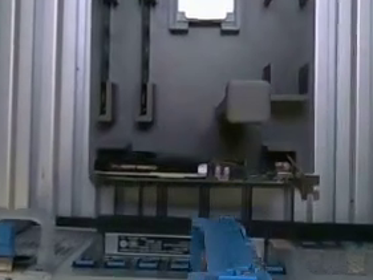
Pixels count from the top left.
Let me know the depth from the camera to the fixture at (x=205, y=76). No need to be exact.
48 centimetres
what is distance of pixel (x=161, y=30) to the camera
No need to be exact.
48 centimetres
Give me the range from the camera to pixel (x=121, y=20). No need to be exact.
48 centimetres
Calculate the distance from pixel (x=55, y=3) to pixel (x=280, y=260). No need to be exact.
31 centimetres
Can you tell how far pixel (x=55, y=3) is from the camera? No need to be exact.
49 centimetres
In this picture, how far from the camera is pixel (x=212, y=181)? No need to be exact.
41 centimetres
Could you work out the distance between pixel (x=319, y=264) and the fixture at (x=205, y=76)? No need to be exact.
20 centimetres
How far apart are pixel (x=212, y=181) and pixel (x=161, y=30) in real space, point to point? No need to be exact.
16 centimetres
